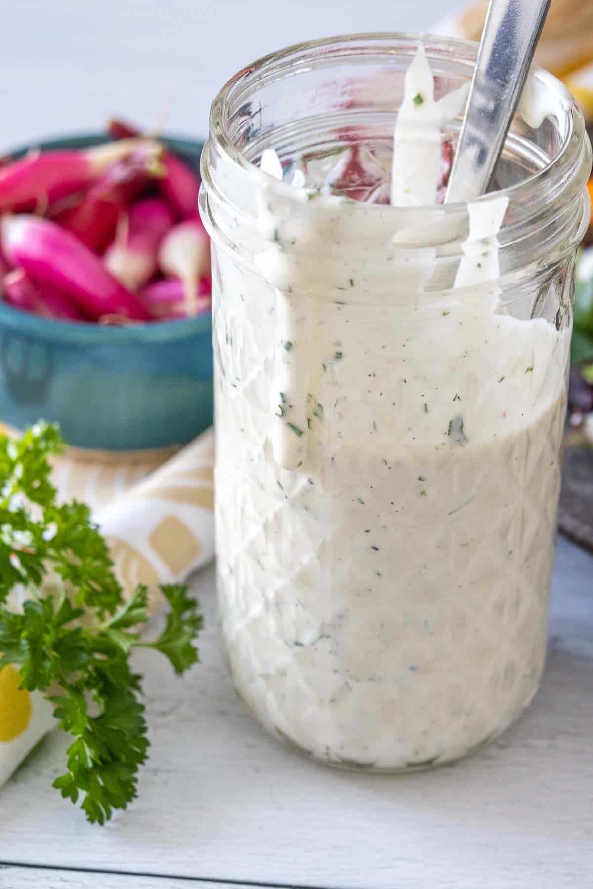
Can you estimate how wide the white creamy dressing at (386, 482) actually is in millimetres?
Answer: roughly 69 mm
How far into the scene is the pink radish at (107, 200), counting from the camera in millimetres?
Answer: The pink radish at (107, 200) sits about 535 mm away.
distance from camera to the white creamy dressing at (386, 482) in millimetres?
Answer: Depth: 371 mm.
